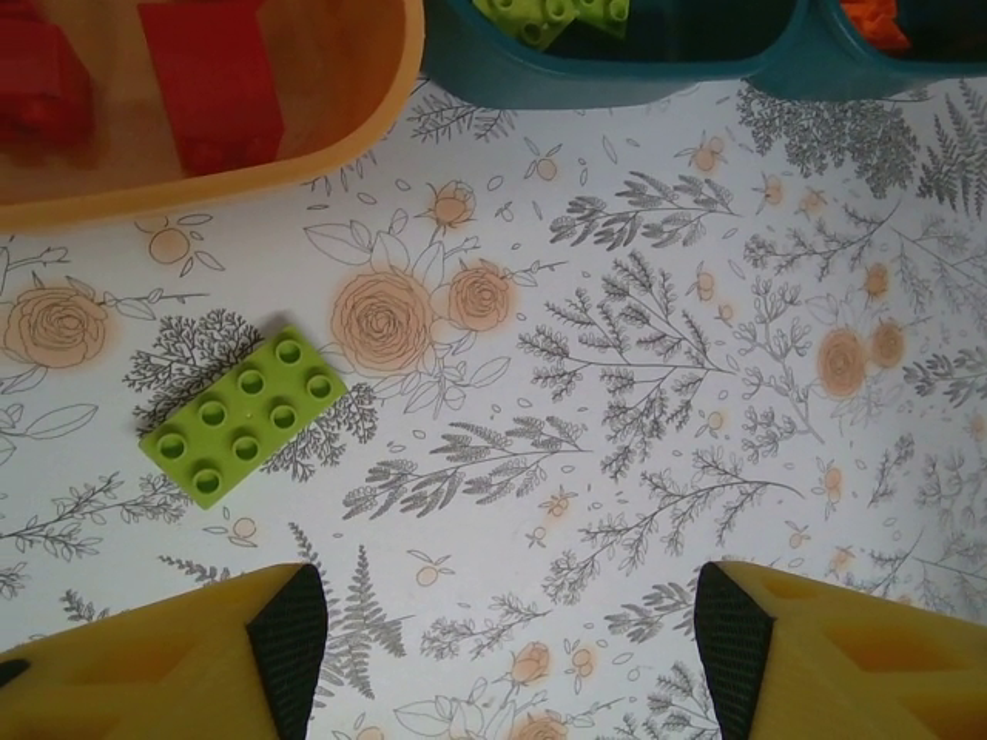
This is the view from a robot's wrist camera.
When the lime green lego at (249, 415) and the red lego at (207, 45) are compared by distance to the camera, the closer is the red lego.
